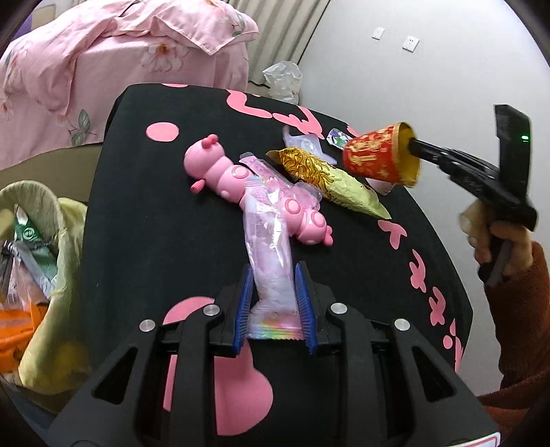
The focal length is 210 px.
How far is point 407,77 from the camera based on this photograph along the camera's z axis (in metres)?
0.666

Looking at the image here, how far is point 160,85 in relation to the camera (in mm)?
271

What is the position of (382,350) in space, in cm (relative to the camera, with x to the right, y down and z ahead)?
(4.1, 5.0, 6.0)

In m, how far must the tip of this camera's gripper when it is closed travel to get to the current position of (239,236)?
0.044

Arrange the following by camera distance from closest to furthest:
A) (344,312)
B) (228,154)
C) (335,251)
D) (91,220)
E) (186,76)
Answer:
1. (344,312)
2. (91,220)
3. (335,251)
4. (228,154)
5. (186,76)

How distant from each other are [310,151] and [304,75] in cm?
188.8

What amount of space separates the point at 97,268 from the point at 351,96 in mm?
1385

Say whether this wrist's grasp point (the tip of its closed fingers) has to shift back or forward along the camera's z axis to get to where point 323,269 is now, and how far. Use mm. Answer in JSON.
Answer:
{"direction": "forward", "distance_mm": 44}

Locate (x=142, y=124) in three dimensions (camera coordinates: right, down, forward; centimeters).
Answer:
(-15.2, -11.0, 19.5)

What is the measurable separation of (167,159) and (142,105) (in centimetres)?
13.2

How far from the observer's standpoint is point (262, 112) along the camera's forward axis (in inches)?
12.82

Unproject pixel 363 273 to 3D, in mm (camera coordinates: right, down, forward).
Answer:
(90, 54, 190)

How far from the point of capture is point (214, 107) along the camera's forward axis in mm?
278

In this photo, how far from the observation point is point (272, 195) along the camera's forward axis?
6.53 inches

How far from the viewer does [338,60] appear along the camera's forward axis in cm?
117.3

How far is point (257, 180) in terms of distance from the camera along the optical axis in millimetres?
172

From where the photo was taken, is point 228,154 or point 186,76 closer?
point 228,154

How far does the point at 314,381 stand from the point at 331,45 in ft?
6.401

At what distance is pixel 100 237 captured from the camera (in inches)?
4.36

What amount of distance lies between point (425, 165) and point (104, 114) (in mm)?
1048

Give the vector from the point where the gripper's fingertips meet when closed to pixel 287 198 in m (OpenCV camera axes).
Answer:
(0.012, -0.051, 0.039)

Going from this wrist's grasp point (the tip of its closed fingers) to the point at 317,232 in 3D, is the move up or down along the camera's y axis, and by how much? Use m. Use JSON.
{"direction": "up", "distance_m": 0.024}

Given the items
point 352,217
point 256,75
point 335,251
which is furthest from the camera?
point 256,75

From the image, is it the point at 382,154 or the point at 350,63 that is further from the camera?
the point at 350,63

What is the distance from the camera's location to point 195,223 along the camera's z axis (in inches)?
5.93

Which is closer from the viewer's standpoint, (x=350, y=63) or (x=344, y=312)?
(x=344, y=312)

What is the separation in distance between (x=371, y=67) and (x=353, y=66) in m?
0.183
